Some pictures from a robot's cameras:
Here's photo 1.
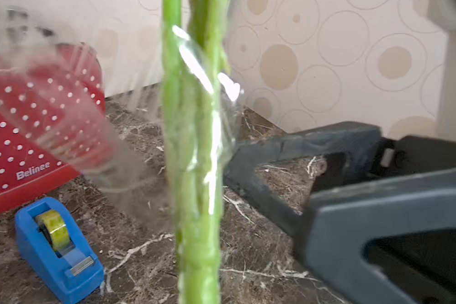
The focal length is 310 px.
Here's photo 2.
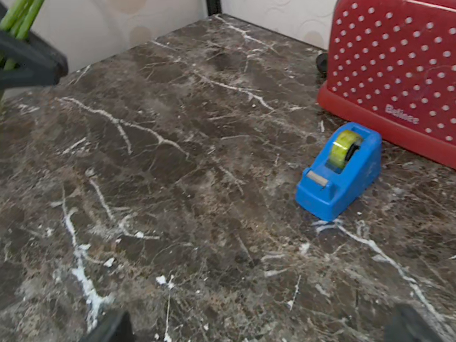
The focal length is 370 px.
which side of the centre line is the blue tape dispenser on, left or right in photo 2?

right

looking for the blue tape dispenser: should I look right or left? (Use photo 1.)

left

